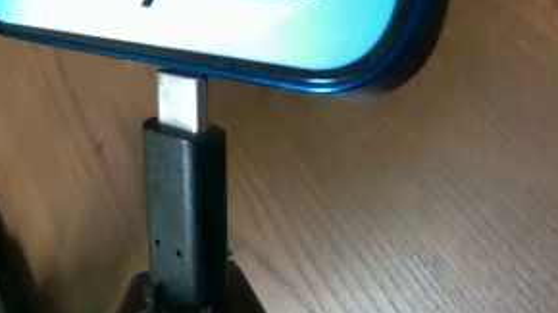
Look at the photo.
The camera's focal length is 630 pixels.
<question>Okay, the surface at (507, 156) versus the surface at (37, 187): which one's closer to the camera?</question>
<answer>The surface at (507, 156).</answer>
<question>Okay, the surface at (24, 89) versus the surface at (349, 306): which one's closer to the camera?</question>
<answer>The surface at (349, 306).</answer>
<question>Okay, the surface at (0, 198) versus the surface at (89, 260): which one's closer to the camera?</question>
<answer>The surface at (89, 260).</answer>
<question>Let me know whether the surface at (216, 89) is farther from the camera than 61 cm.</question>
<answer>No.</answer>
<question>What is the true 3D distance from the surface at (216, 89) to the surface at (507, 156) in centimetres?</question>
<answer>18.0 cm.</answer>
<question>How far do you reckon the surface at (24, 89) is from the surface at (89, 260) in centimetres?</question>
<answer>17.5 cm.</answer>
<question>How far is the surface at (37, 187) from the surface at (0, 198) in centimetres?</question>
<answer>5.5 cm.</answer>
